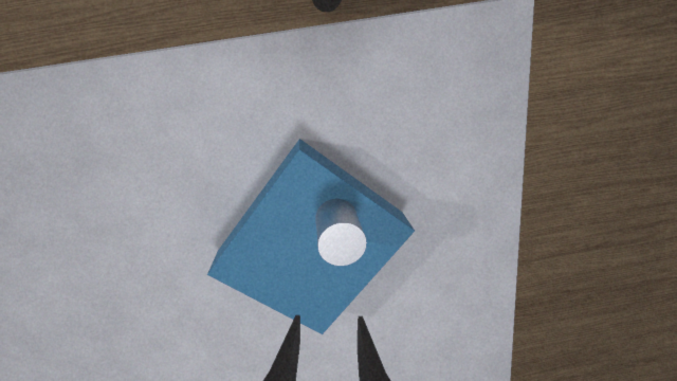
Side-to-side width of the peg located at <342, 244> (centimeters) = 4.3
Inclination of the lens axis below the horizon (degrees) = 68
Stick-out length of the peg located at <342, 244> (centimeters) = 5.6
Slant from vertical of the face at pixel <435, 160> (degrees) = 90
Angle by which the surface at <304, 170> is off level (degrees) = 0
